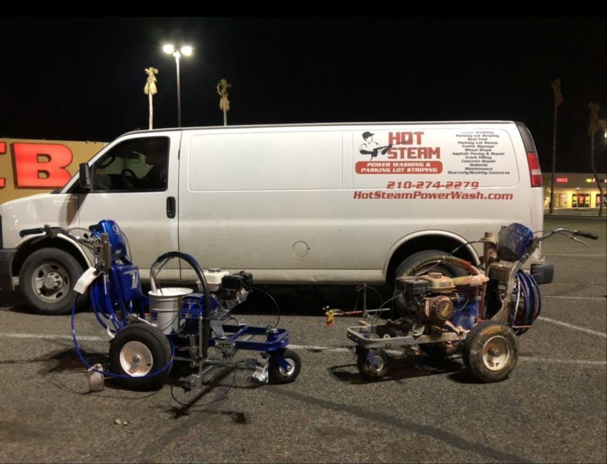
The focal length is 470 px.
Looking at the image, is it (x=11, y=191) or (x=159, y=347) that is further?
(x=11, y=191)

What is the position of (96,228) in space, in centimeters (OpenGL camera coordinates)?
(-154, 2, -347)

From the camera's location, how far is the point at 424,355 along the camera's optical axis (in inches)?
161

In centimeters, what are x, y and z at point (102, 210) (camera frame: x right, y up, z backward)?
(-225, 24, -522)

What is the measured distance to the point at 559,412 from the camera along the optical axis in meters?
2.98

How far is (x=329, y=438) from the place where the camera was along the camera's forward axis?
266 cm

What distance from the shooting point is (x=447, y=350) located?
149 inches

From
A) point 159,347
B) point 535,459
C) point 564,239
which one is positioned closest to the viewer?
point 535,459

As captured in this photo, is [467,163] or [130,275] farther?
[467,163]

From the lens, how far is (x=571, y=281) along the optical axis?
760 cm

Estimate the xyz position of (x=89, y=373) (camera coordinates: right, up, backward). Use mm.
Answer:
(-1537, -1014, -3355)

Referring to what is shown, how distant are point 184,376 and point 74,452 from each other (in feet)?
3.72

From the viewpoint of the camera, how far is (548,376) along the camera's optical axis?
3.60 meters

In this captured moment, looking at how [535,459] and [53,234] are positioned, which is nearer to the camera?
[535,459]

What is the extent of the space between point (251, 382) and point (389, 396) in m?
1.00

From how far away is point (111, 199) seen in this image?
17.1 ft

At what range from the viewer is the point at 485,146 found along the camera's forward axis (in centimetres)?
493

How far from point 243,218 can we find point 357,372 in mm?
2160

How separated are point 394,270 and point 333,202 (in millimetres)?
1067

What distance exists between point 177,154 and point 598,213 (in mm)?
11662

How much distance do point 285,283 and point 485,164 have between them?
2.50 meters

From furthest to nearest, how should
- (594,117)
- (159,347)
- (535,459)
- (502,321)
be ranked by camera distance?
(594,117) → (502,321) → (159,347) → (535,459)

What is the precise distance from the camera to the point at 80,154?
8.12 meters
